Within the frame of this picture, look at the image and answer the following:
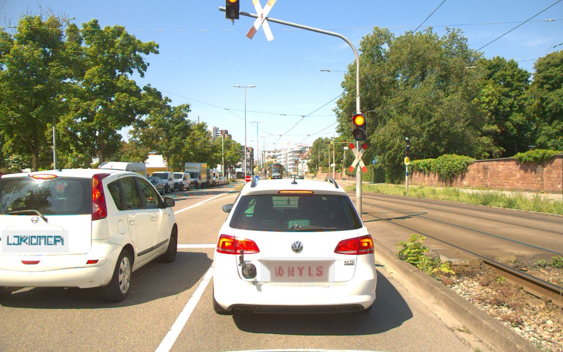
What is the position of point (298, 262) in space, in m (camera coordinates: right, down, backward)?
(0.12, 0.77, -4.30)

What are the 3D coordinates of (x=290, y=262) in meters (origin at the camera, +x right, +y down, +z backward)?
(0.04, 0.80, -4.44)

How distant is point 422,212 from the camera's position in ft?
54.7

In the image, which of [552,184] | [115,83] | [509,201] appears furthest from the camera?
[115,83]

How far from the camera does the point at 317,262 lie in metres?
4.46

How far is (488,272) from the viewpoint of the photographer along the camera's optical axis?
7.01 m

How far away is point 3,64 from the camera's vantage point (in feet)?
79.4

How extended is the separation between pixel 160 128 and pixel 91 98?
21.5 meters

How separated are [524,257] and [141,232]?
20.4 feet

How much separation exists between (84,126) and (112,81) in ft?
11.5

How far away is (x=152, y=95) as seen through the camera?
3433 cm

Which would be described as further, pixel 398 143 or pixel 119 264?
pixel 398 143

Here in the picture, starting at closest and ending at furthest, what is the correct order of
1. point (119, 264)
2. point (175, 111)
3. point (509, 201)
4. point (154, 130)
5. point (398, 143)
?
point (119, 264), point (509, 201), point (154, 130), point (398, 143), point (175, 111)

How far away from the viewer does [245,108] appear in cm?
4888

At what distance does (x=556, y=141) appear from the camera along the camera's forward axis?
7848 centimetres

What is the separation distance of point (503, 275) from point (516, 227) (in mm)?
5332

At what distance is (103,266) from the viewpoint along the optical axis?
523 centimetres

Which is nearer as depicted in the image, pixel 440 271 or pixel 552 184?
pixel 440 271

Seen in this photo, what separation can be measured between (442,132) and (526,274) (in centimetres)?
4686

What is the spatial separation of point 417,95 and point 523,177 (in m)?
24.3

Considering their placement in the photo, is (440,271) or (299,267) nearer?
(299,267)

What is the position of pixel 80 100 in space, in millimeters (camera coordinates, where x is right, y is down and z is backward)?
(-15150, -5108, -34908)

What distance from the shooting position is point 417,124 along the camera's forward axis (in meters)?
50.9
